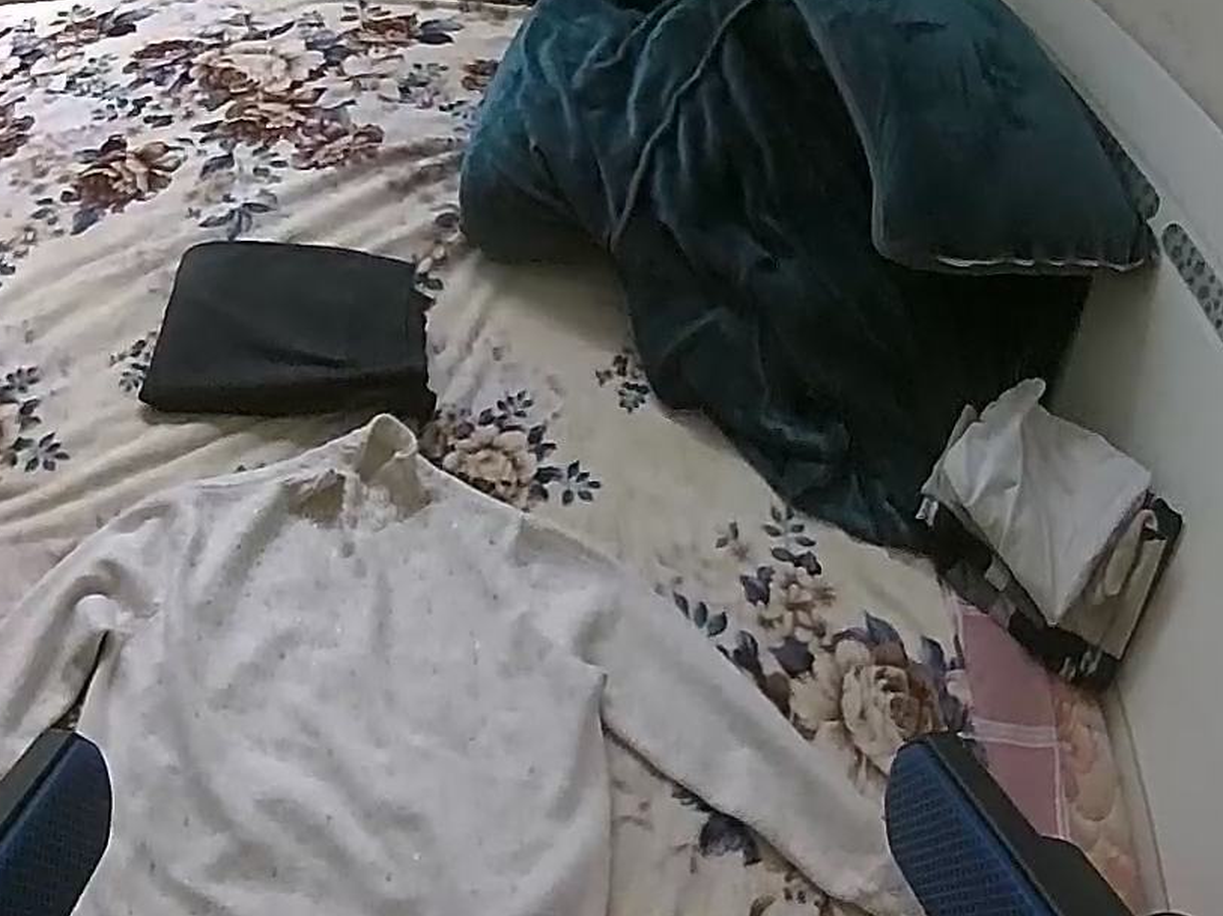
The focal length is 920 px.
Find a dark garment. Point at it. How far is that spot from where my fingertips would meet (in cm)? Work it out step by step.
Where the fingertips would meet: at (527, 731), depth ≈ 12.9 cm
Dark garment: at (267, 328), depth ≈ 98.5 cm
Ahead = object depth - fingertip depth = 98.5 - 12.9 = 85.6 cm
Right of the fingertips ≈ -28.0 cm
Down from the fingertips ≈ -20.1 cm
Distance = √(ahead² + right² + down²) = √(85.6² + (-28.0)² + (-20.1)²) = 92.3 cm
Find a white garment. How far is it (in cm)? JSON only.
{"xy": [358, 674], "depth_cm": 79.4}
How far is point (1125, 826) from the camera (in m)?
0.798
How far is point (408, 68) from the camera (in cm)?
138.1
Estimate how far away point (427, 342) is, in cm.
104.8
